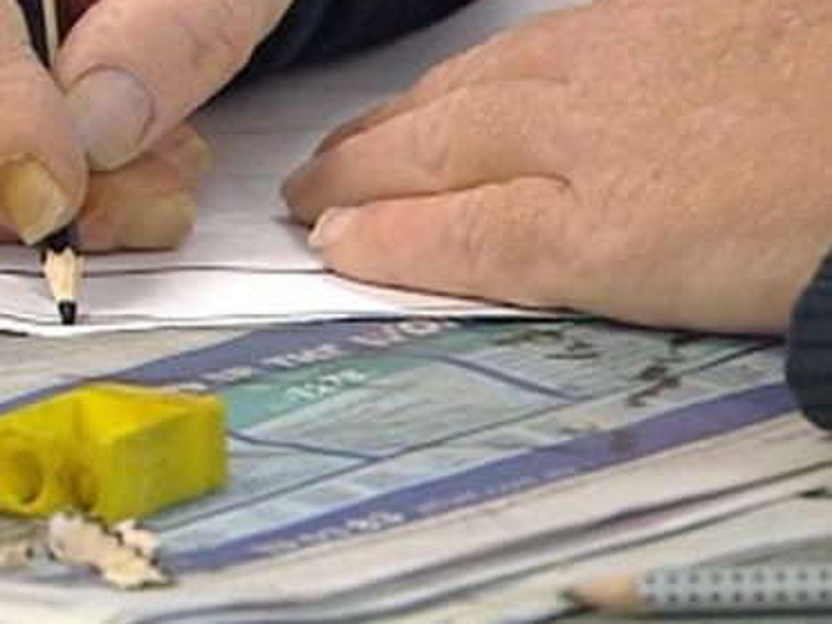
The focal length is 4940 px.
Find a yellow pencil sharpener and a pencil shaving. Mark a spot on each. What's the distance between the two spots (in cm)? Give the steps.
Yellow pencil sharpener: pixel (106, 452), depth ≈ 66.7 cm
Pencil shaving: pixel (108, 551), depth ≈ 65.3 cm
Offset in the image plane ≈ 1.2 cm
Depth offset = 66.7 - 65.3 = 1.4 cm
Distance = sqrt(offset in the image plane^2 + depth offset^2) = sqrt(1.2^2 + 1.4^2) = 1.8 cm
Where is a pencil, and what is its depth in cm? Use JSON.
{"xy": [45, 48], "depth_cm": 78.7}
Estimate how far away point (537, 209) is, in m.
0.751
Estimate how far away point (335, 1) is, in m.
0.892
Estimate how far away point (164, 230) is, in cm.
78.6
